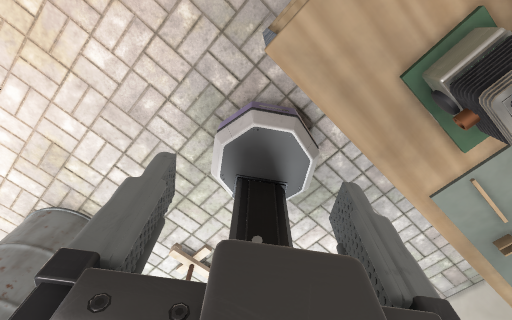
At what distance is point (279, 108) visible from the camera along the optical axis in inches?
48.86

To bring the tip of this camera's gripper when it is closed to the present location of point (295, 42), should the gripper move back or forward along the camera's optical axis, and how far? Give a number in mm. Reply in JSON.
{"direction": "forward", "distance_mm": 302}

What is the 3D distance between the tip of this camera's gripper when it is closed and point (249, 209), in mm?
903

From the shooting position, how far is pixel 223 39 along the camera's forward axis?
1.21m

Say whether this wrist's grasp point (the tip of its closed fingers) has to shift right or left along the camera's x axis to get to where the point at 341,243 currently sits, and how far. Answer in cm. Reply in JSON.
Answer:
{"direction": "right", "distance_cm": 4.4}

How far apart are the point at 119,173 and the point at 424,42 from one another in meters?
1.55

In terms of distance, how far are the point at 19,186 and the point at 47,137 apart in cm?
42.4

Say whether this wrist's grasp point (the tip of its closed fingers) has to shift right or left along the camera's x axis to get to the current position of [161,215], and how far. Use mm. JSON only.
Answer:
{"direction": "left", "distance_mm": 48}

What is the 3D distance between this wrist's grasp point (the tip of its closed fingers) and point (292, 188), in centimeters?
113.5

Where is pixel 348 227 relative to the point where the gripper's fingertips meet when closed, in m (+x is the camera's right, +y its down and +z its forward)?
(0.047, 0.018, -0.020)

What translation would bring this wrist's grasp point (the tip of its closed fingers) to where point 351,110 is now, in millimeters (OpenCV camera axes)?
(183, -111, 355)

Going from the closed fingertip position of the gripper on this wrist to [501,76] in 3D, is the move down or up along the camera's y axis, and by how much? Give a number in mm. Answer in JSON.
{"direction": "up", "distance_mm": 123}

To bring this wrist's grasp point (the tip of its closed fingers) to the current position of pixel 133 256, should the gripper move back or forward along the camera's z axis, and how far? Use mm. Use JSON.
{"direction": "back", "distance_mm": 54}

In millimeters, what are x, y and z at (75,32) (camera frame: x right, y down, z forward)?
(-813, -574, 1203)

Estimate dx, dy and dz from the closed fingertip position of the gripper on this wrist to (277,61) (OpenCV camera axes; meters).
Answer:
(0.037, -0.191, 0.316)

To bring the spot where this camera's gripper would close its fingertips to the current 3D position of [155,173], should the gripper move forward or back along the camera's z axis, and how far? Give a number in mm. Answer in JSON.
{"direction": "back", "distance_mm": 31}

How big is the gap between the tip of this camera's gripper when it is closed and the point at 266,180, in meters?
1.09

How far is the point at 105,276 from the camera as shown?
0.07m

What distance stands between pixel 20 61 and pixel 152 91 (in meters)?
0.62

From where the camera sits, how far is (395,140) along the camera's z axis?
540mm
